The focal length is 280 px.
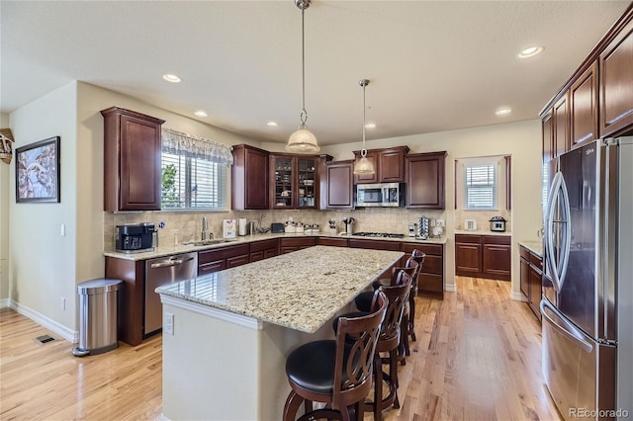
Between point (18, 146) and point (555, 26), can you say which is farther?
point (18, 146)

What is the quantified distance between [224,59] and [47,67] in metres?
1.71

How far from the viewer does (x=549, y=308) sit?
2070mm

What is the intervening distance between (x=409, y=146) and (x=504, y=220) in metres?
2.66

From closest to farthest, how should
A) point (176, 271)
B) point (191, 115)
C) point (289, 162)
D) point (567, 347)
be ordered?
point (567, 347)
point (176, 271)
point (191, 115)
point (289, 162)

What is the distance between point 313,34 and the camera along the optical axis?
6.86 feet

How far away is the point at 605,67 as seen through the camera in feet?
5.74

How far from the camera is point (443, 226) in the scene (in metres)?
4.73

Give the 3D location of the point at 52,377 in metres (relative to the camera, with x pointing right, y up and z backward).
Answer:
(-2.18, -1.38, -2.29)

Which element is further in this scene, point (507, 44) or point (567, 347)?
point (507, 44)

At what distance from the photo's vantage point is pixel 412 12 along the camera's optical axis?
1846mm

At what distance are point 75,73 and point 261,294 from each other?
2.95 m

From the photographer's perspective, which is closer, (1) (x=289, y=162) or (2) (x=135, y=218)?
(2) (x=135, y=218)

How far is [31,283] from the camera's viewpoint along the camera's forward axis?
137 inches

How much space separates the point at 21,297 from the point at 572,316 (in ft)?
19.2

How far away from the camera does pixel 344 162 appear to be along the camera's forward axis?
5266mm

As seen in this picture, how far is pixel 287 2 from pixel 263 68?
2.93 ft

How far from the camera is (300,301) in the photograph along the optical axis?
1.50m

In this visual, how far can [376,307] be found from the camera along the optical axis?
1.55 meters

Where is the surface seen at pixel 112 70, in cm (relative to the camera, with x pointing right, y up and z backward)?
(-196, 134, -265)

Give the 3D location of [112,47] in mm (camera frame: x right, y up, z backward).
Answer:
(-1680, 1338, -2275)

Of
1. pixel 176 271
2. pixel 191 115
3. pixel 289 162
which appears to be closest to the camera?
pixel 176 271

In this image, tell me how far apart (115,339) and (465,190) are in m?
6.70
